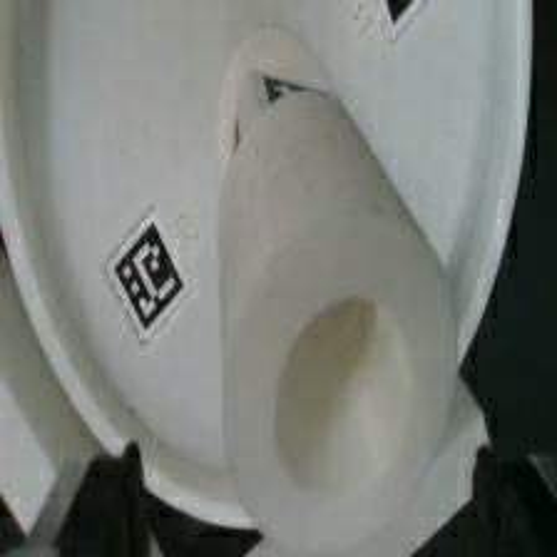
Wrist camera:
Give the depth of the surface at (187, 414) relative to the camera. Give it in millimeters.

179 mm.

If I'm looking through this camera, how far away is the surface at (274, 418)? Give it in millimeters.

68 mm.

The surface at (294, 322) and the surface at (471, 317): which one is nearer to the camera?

The surface at (294, 322).

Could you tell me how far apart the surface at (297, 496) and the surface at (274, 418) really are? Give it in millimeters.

11 mm.

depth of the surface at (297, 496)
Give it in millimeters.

72 mm.

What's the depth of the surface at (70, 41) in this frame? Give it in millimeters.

143 mm.

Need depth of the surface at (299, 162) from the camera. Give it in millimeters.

71 mm.

